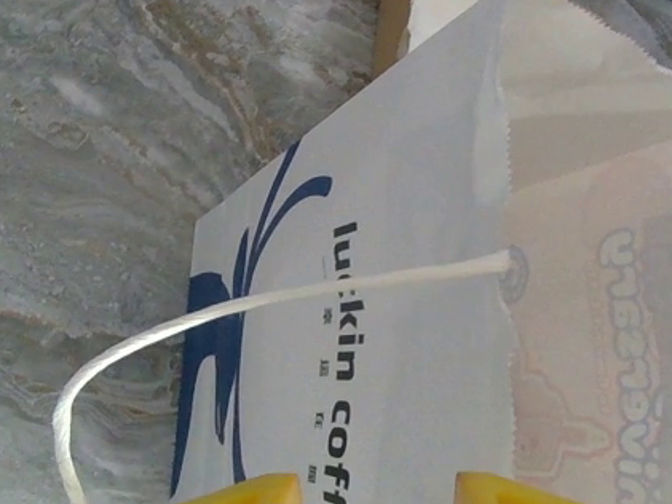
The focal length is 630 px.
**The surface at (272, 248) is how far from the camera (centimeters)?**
26.7 cm.

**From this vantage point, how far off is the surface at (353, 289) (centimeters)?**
19.4 cm.

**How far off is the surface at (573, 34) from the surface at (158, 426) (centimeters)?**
31.9 cm.

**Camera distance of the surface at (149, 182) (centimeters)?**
40.2 cm.

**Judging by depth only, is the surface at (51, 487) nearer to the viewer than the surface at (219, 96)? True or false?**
True.

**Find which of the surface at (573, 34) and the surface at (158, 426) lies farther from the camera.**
The surface at (158, 426).

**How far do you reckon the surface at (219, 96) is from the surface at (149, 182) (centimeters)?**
8.0 cm.

